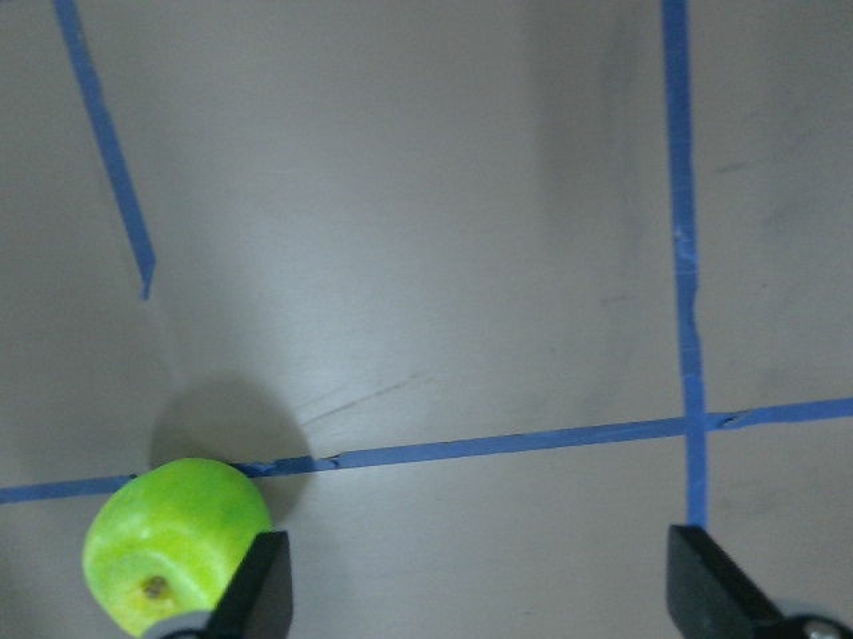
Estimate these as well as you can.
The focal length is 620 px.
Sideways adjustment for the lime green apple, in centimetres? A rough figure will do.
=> Left 12 cm
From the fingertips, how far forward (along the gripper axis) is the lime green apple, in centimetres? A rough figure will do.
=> 10 cm
